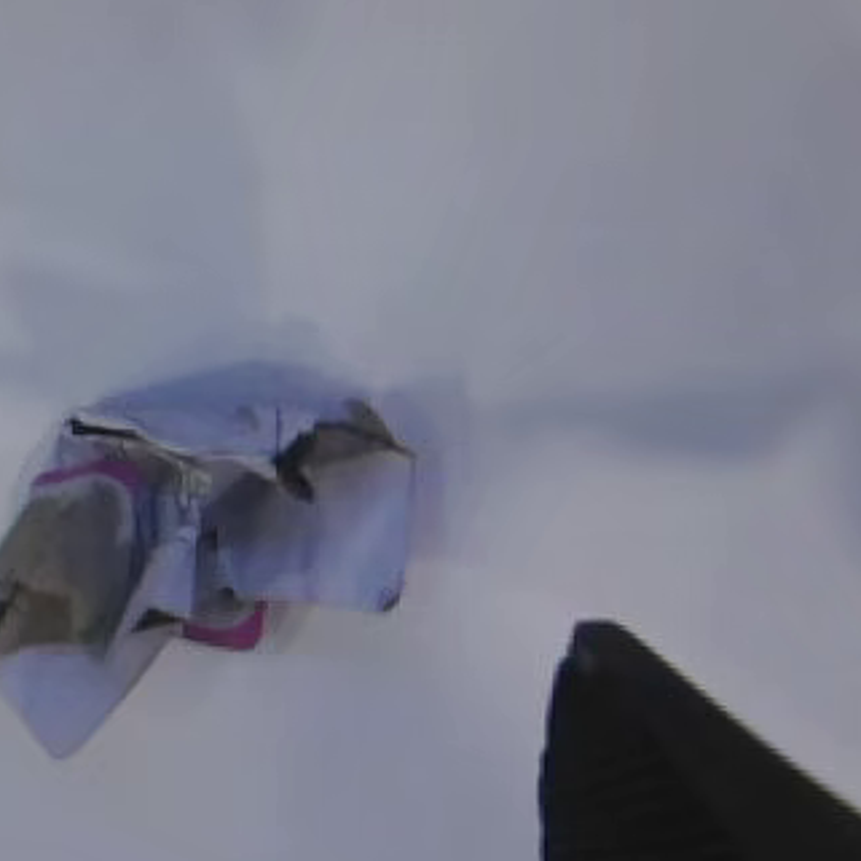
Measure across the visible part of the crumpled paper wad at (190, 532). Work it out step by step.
True size ≈ 4.0 cm
Endpoints: (124, 386), (244, 650)
Size in the image = sqrt((244 - 124)^2 + (650 - 386)^2) = 290 px
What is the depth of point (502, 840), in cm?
18.6
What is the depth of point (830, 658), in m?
0.173
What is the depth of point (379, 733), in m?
0.185
